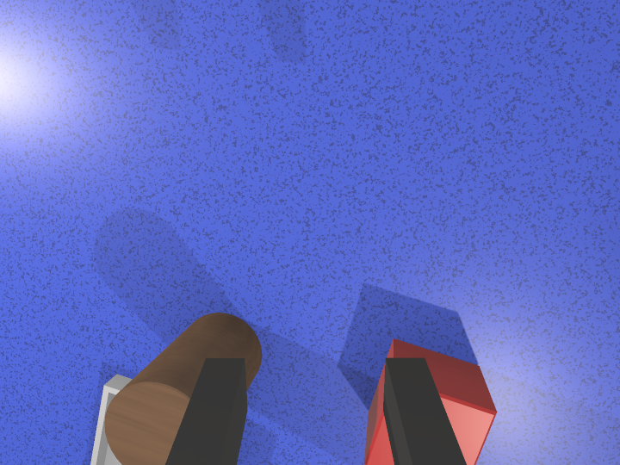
(1) Determine whether the spot at pixel (193, 95) or the cylinder at (171, 386) is closer to the camera.
Solution: the cylinder at (171, 386)
(2) How far are the spot at pixel (200, 9) and the block at (455, 396) from each other? Report lengths in inches. Round it.
Solution: roughly 10 in
(3) Would you say the spot at pixel (418, 302) lies more than 6.7 in from where the camera is? Answer yes or no.
Solution: yes
(4) What depth does the camera see the block at (455, 396) at? Report lengths in inches. Round it.
Solution: roughly 9 in
(5) Range to the spot at pixel (192, 40)? Report lengths in inches. Round it.
Solution: roughly 11 in
